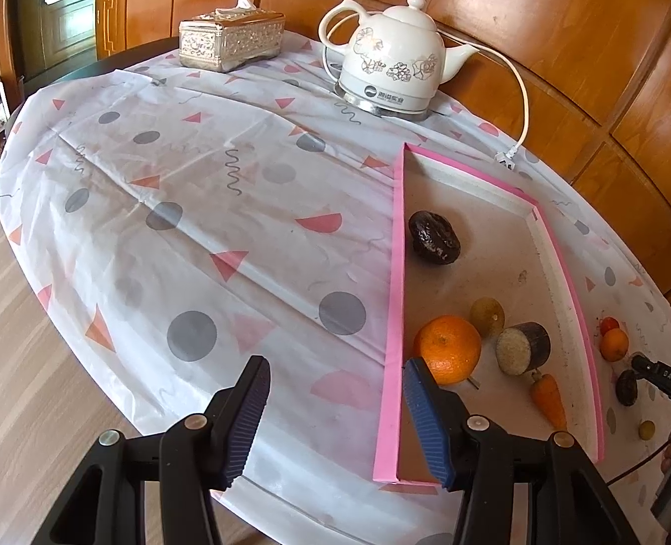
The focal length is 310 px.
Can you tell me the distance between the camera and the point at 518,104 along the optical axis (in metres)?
0.398

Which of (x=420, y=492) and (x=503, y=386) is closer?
(x=420, y=492)

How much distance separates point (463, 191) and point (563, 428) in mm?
261

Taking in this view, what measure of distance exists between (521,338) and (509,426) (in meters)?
0.062

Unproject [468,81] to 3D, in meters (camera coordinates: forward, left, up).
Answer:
(0.424, -0.232, 0.337)

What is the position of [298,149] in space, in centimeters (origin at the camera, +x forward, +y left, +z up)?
(29.0, 3.8, 12.4)

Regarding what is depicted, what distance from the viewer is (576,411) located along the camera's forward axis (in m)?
0.177

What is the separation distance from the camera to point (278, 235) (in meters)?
0.218

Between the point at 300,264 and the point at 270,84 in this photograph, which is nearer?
the point at 300,264

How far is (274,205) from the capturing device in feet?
0.777

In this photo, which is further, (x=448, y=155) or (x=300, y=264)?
(x=448, y=155)

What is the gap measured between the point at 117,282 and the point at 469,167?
0.343 meters

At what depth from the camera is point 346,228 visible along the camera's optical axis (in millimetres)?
239

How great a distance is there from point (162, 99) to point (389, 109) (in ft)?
1.049

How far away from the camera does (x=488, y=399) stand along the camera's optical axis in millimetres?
175

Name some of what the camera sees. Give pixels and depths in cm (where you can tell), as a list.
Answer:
- tissue box [231,40]: 36.4 cm
- dark fruit [434,237]: 21.0 cm
- pink-rimmed tray [390,334]
- cut cylinder [522,348]: 17.2 cm
- white kettle [393,65]: 33.3 cm
- carrot [550,398]: 16.7 cm

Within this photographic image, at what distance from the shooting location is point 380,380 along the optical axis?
171 millimetres

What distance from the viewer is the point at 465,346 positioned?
155mm
